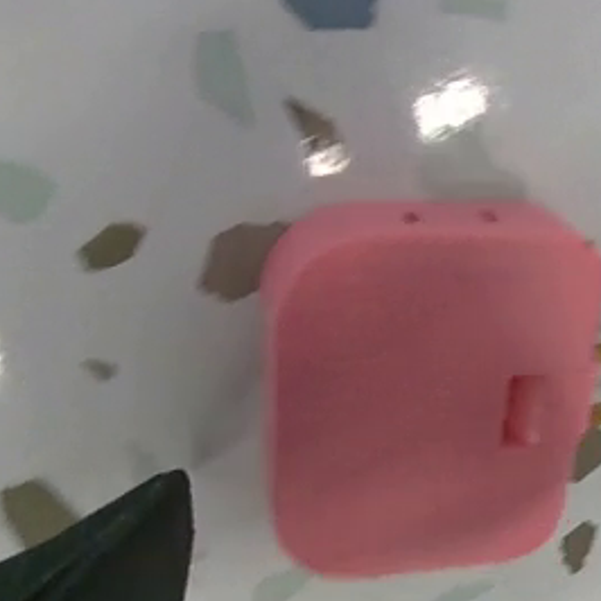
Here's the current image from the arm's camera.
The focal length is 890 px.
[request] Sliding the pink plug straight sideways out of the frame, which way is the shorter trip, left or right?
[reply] right
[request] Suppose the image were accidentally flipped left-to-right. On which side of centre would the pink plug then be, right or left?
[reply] left
